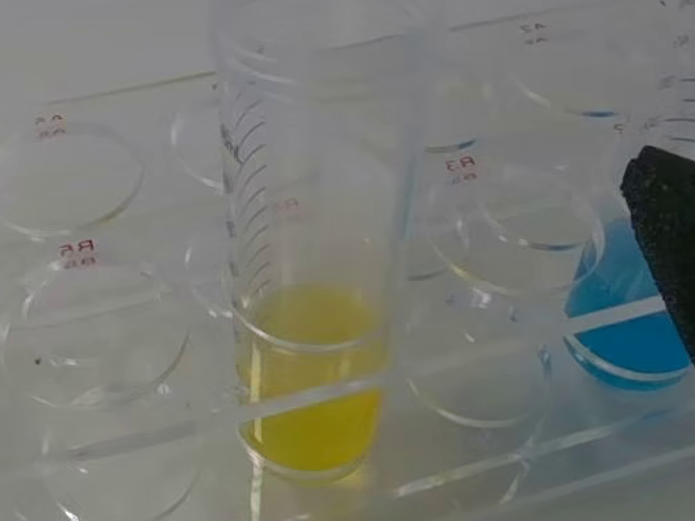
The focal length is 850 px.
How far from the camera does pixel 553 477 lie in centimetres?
20.6

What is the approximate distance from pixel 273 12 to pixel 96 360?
15.8cm

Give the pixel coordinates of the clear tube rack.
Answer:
(76, 469)

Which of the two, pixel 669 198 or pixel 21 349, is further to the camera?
pixel 21 349

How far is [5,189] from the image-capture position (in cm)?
25.0

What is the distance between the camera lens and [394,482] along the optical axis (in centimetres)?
19.8

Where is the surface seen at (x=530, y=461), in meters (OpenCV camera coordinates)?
(0.041, 0.046, 0.206)

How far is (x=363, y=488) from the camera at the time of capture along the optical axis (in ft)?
0.64

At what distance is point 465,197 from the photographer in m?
0.26

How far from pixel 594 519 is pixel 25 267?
0.517ft

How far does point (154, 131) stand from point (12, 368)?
97 mm

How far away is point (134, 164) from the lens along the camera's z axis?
10.28 inches

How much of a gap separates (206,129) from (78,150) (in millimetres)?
43

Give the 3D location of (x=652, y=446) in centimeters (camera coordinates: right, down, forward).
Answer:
(7.0, 4.3, 21.4)

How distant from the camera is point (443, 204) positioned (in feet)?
0.85

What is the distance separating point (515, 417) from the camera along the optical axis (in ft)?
0.69

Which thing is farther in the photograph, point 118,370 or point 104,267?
point 104,267
